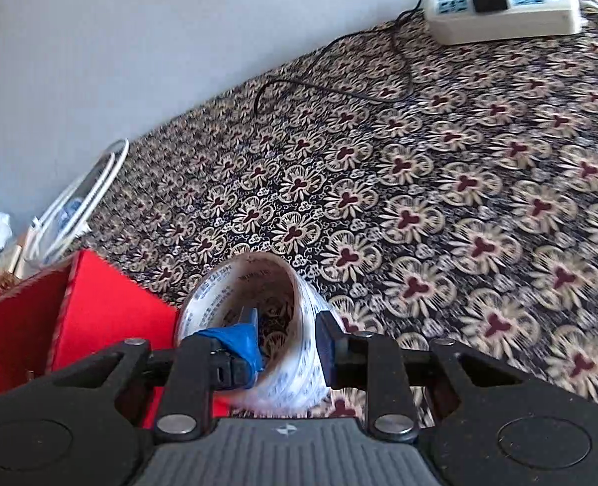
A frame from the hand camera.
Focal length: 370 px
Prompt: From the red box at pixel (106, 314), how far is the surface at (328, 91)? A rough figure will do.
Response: 31cm

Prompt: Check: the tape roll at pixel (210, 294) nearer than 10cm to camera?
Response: no

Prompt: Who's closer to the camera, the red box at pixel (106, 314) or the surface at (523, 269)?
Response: the red box at pixel (106, 314)

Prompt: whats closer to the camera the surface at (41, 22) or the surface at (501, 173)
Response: the surface at (501, 173)

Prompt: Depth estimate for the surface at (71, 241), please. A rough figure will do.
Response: 44cm

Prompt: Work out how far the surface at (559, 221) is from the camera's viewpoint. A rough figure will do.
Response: 18cm

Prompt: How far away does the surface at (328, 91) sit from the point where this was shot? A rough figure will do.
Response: 36cm

